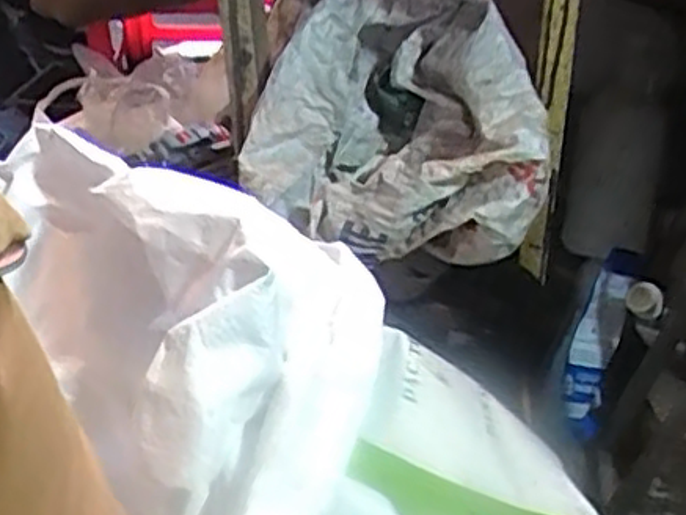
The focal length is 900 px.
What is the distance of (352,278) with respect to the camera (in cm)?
48.6

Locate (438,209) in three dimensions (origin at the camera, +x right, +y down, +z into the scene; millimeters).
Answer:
(82, -41, 768)

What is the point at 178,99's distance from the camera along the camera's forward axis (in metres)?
1.137

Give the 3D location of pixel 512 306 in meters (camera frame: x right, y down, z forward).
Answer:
(0.178, 0.052, 0.948)

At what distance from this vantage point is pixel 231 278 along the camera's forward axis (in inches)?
16.95

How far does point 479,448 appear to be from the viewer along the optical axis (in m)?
0.681

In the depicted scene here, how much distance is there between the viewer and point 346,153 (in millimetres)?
828

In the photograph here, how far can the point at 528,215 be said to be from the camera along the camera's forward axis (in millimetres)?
787

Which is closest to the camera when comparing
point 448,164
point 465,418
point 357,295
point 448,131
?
point 357,295

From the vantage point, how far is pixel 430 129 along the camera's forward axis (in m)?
0.843

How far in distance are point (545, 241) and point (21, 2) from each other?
786 millimetres

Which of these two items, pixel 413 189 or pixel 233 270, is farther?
pixel 413 189

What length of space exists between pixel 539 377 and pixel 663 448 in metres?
0.137

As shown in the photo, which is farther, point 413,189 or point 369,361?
point 413,189

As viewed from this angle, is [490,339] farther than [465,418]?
Yes

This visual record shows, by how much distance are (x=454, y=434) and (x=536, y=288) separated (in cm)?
31.1

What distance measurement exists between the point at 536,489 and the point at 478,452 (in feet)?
0.184

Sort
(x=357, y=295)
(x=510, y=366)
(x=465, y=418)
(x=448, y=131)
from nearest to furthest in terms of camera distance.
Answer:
(x=357, y=295) < (x=465, y=418) < (x=448, y=131) < (x=510, y=366)

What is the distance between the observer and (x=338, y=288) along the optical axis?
1.566 ft

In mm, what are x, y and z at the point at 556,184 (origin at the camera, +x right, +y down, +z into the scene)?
(201, -69, 846)

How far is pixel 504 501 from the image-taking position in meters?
0.668

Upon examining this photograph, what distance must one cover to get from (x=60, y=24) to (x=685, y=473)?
94.6cm

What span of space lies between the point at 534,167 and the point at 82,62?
26.04 inches
